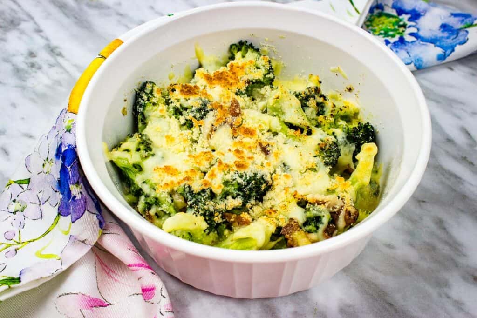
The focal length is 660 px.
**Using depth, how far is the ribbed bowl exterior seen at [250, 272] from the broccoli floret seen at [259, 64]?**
141 millimeters

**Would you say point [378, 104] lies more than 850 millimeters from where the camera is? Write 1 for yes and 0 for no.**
0

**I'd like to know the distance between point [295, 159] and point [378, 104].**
69 millimeters

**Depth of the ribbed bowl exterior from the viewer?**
323 millimeters

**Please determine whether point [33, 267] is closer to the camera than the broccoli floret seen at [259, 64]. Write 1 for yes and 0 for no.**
1

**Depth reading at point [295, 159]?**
359 millimeters

